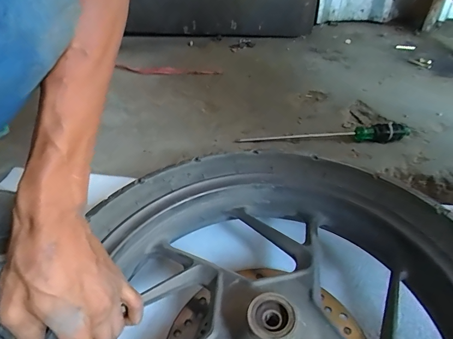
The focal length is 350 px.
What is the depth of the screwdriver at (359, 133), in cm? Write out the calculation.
Edges: (236, 142), (401, 124)
Physical span parallel to the image plane ≈ 33.0 cm
Span in pixels = √((401 − 236)² + (142 − 124)²) = 166 px
Distance = focal length × physical span ÷ span in pixels = 350 × 33.0 ÷ 166 = 69.6 cm
